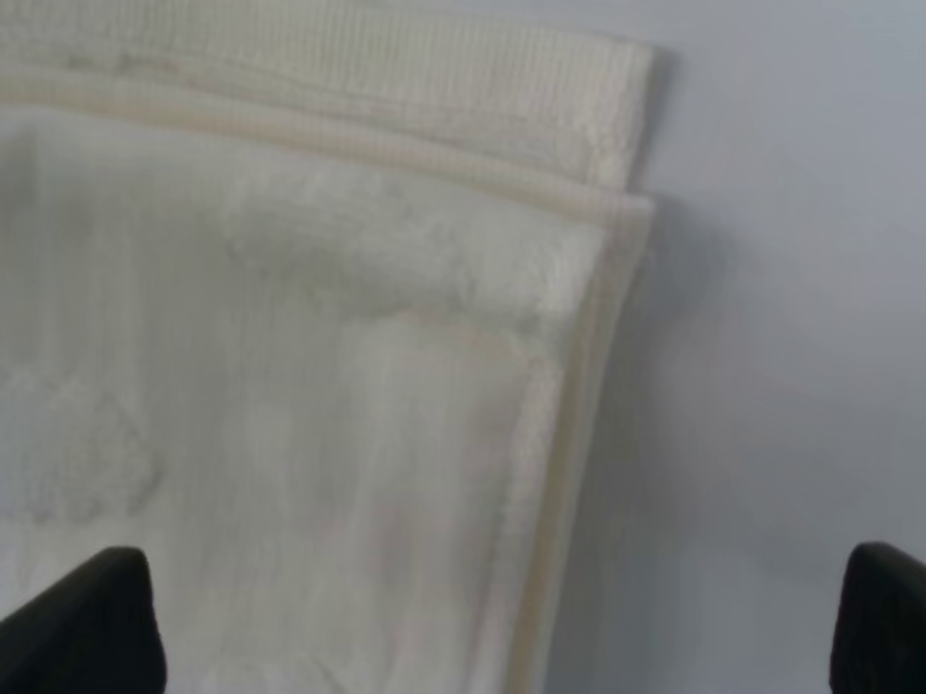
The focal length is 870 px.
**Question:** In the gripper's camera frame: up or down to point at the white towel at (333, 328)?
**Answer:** Up

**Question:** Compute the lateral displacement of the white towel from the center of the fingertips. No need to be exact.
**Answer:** 3 centimetres to the left

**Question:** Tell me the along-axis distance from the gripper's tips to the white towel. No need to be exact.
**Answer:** About 4 centimetres

